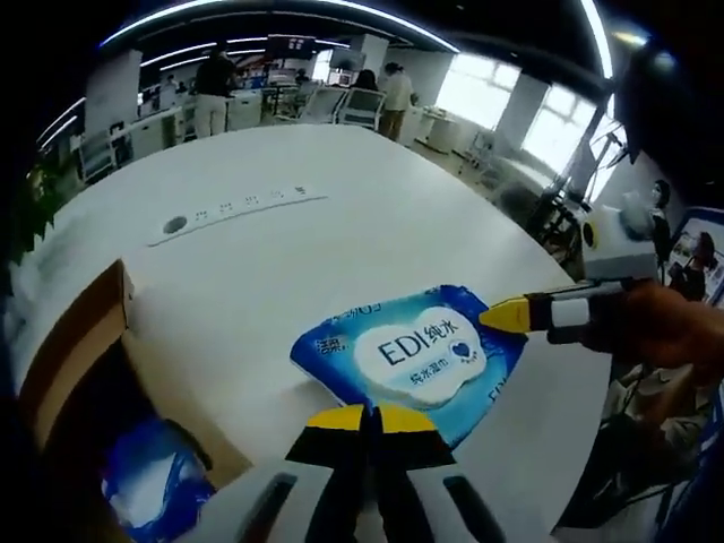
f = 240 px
Which one is deeper in the image, pixel (244, 274) or pixel (325, 260)?
That's pixel (325, 260).
What's the z-distance of pixel (358, 136) from the camera? Roughly is fine.
Around 69 centimetres.
I want to know how far pixel (518, 199) is from the camera. Roughly is fine.
Pixel (518, 199) sits about 160 centimetres away.
Can you measure pixel (358, 136) to pixel (466, 284)? Roughly is fine.
Estimated: 68 centimetres.
Is pixel (466, 284) in excess of 40 centimetres from the lens?
nope
